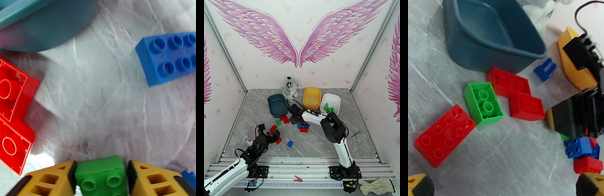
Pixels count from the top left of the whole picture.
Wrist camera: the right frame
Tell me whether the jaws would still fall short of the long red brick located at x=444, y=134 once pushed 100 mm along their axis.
No
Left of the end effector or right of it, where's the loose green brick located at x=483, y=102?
Left
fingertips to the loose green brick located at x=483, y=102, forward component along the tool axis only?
120 mm
